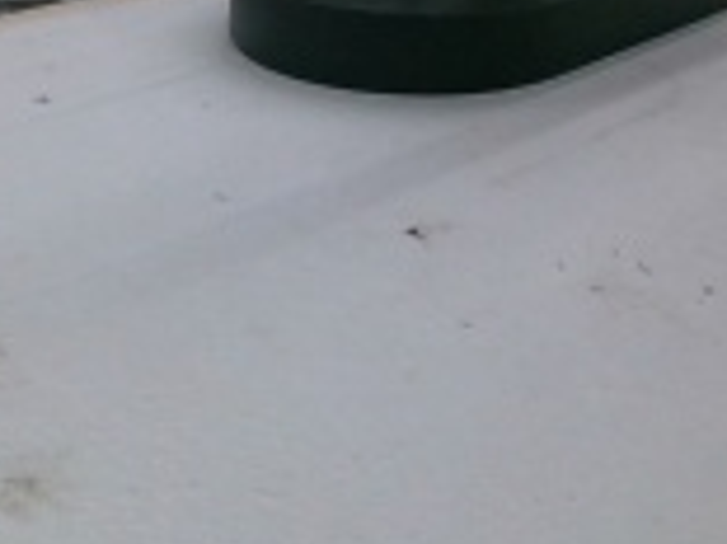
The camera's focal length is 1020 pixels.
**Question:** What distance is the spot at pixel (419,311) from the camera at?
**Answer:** Somewhere near 246 millimetres.

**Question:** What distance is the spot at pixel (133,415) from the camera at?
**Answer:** Somewhere near 209 millimetres.

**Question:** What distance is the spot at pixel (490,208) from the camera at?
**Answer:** Somewhere near 292 millimetres.

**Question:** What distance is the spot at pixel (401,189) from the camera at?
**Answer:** Somewhere near 299 millimetres.

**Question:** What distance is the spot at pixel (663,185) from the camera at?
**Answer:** Somewhere near 307 millimetres.

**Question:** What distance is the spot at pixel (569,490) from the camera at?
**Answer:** Somewhere near 197 millimetres.

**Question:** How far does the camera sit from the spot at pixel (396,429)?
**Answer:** Depth: 209 millimetres.

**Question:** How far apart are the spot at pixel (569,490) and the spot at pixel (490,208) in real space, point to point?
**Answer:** Close to 111 millimetres.

